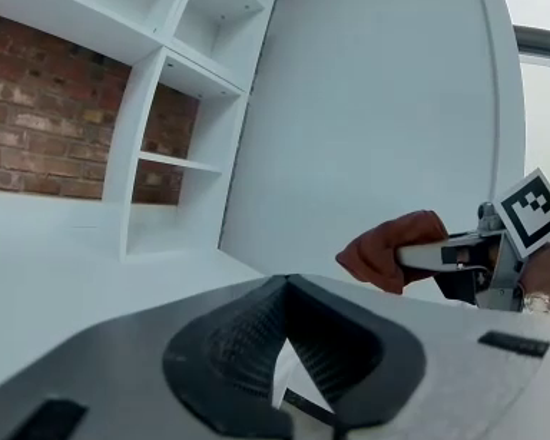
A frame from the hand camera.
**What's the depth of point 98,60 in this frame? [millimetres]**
About 443 millimetres.

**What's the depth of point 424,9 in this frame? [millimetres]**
About 480 millimetres.

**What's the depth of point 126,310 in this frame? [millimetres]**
About 339 millimetres.

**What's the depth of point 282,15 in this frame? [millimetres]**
About 853 millimetres.

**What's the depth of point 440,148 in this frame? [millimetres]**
About 561 millimetres.

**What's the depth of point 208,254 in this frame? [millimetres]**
About 667 millimetres.

